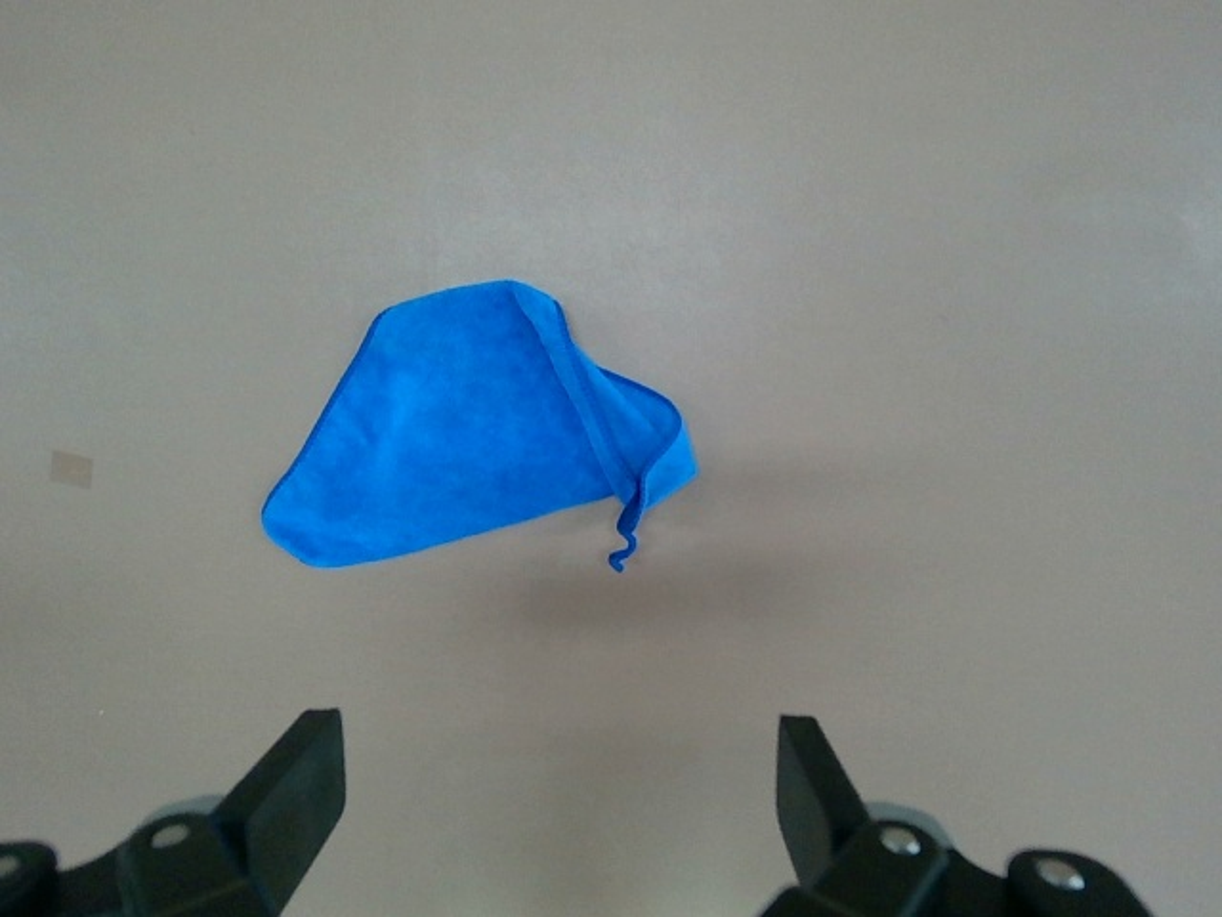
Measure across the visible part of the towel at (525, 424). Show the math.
Real size ≈ 27.2 cm
Edges: (317, 422), (683, 427)
Size in pixels = √((683 - 317)² + (427 - 422)²) = 366 px
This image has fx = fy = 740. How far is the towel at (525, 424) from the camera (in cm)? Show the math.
Distance from the camera = focal length · real size / size in pixels = 740 · 27.2 / 366 = 55.0 cm
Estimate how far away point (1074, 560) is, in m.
0.576
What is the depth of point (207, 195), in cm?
52.3
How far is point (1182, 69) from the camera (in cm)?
52.3
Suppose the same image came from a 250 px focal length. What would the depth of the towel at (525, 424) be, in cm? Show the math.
Distance from the camera = focal length · real size / size in pixels = 250 · 27.2 / 366 = 18.6 cm
